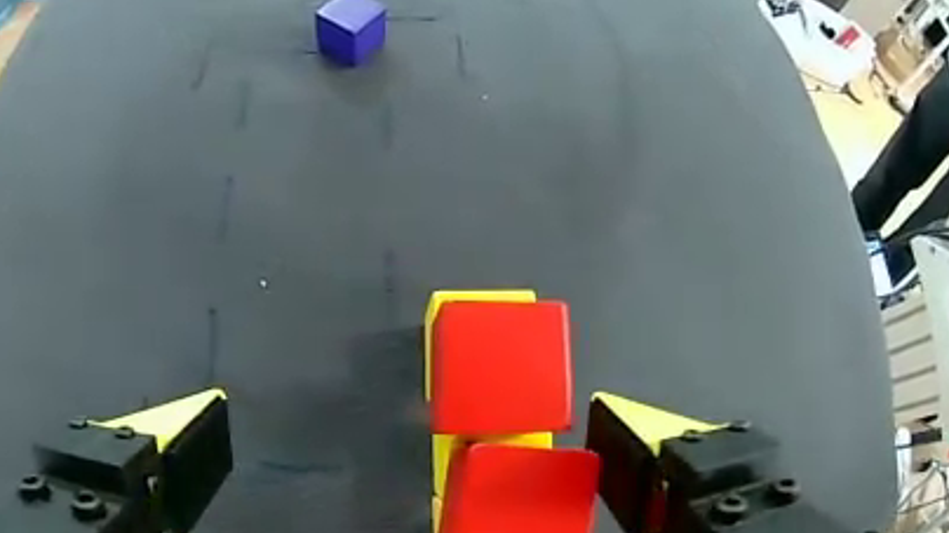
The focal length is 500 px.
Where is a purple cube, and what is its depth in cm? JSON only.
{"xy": [351, 22], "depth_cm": 26.5}
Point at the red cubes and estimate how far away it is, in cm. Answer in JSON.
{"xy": [501, 365], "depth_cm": 10.5}
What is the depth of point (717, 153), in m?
0.292
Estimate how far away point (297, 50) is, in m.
0.296
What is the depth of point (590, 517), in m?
0.090
